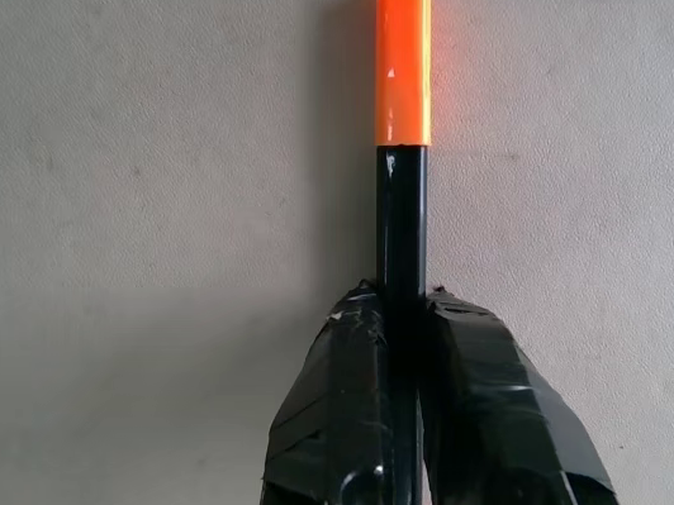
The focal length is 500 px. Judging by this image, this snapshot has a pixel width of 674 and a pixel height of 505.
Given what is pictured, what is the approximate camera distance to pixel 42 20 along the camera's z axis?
0.093m

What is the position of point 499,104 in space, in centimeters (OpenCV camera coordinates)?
(3.1, -2.8, 9.5)

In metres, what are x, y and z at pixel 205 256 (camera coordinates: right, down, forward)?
(-0.026, 0.001, 0.101)

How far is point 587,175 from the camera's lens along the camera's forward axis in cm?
9.9

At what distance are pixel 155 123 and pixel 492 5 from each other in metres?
0.067

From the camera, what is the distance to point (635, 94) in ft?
0.319

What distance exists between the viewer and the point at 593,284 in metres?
0.103

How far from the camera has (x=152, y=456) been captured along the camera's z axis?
0.356 ft

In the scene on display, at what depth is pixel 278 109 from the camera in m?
0.097

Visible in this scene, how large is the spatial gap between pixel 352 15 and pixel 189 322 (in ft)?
0.224

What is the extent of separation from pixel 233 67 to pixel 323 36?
18 mm

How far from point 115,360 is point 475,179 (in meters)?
0.083

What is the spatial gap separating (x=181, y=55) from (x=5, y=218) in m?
0.047

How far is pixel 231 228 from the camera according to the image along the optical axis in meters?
0.101

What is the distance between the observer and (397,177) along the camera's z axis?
0.092 m

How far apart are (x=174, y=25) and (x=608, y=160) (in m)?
0.088

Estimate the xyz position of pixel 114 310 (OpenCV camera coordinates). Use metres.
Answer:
(-0.046, 0.012, 0.103)

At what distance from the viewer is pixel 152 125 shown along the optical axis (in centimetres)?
9.7
